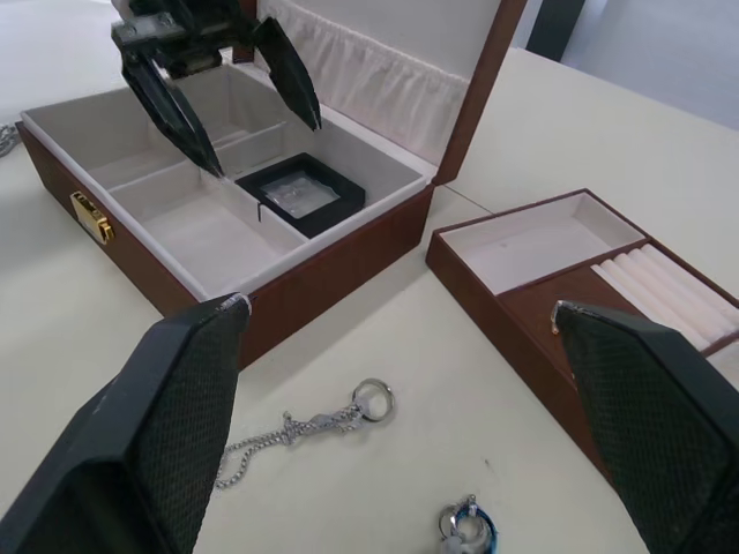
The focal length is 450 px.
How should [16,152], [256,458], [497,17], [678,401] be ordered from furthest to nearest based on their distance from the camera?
1. [16,152]
2. [497,17]
3. [256,458]
4. [678,401]

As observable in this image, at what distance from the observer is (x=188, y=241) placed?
0.981 ft

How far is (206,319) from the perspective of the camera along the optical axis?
81 millimetres

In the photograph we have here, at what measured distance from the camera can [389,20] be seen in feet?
0.978

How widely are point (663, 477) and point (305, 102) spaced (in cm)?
29.1

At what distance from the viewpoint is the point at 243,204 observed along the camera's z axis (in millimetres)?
308

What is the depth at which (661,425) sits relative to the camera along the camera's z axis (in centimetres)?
6.8

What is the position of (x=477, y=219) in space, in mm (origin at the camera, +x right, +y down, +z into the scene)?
(75, -40, 316)

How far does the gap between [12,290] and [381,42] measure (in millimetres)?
279

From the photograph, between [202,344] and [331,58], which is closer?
[202,344]

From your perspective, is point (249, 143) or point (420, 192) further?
point (249, 143)

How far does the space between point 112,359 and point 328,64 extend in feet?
0.831

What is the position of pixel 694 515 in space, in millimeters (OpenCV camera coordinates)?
(45, 33, 62)

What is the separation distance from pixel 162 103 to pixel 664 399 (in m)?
0.259

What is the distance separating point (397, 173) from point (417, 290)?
0.081m

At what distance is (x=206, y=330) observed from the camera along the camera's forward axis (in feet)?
0.257

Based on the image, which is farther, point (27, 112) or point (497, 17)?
point (27, 112)

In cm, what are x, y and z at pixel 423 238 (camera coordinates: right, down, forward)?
(4.0, -2.9, 33.9)

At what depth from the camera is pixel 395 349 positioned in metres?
0.266

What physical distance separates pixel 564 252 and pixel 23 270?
1.211 ft

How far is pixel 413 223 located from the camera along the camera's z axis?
11.93 inches

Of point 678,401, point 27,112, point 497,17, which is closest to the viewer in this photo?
point 678,401

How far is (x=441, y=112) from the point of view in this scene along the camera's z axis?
298 mm
